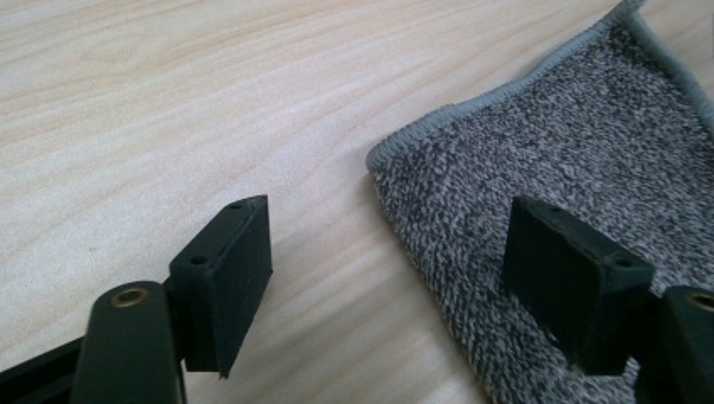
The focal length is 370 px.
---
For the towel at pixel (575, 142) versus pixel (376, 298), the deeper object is the towel at pixel (575, 142).
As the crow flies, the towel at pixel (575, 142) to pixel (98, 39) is 180 mm.
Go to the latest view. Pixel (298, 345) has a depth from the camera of 106 mm.
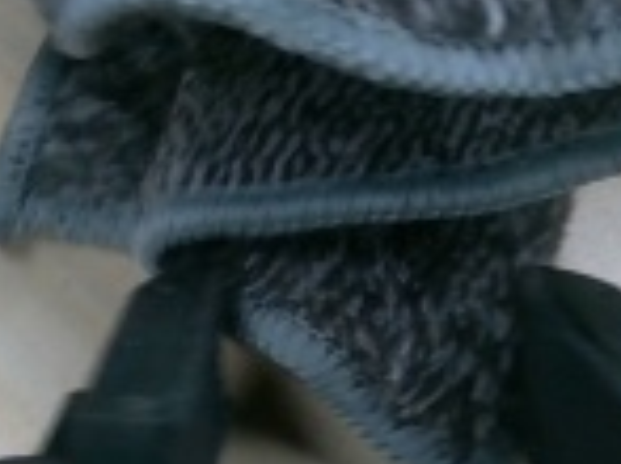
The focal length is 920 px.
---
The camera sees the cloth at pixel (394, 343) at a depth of 103 mm.
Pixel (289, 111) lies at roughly 95 mm from the camera.
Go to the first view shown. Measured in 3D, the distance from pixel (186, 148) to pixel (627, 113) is 170 mm.
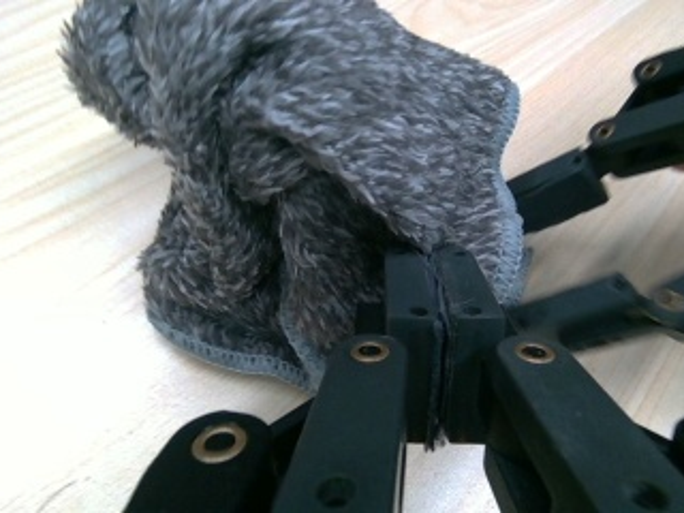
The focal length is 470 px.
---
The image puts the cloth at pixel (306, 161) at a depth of 96 mm.
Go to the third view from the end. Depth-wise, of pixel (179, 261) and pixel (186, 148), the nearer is pixel (179, 261).
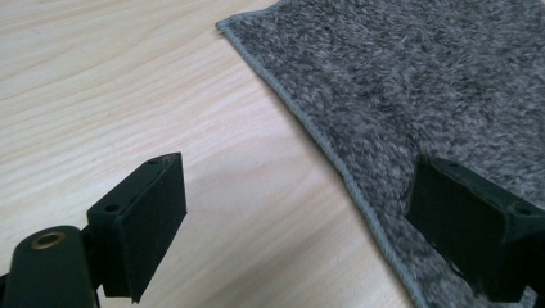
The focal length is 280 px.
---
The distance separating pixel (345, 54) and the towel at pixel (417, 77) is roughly 52 mm.
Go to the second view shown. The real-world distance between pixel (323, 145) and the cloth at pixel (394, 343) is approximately 24 mm.
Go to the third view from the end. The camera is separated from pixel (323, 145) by 96 mm.
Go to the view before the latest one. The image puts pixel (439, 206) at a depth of 101 mm.
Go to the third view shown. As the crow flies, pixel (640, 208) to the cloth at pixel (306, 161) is 161 mm.
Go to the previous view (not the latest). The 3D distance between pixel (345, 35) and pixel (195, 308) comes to 78 mm.
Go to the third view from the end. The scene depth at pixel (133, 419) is 67 mm.
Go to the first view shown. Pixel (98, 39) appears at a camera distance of 129 mm.
